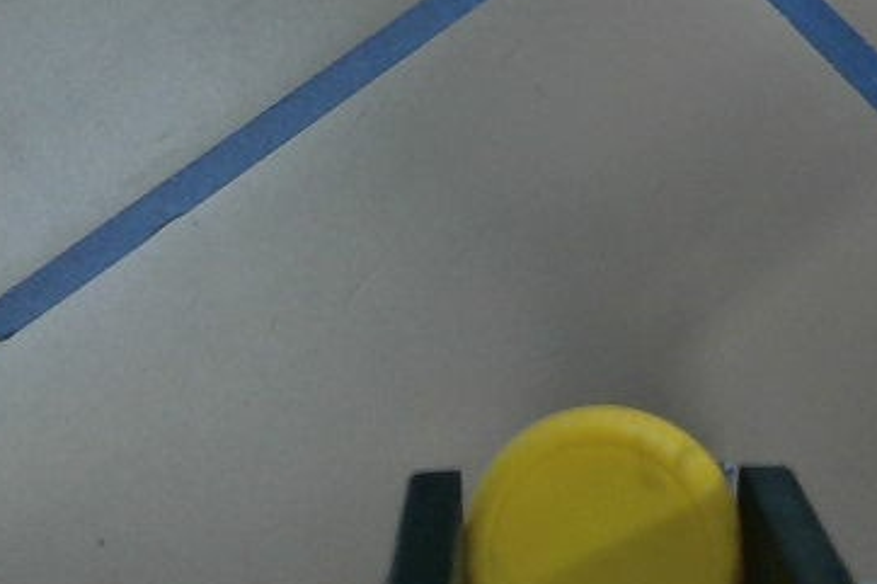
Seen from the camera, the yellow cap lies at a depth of 149 millimetres.
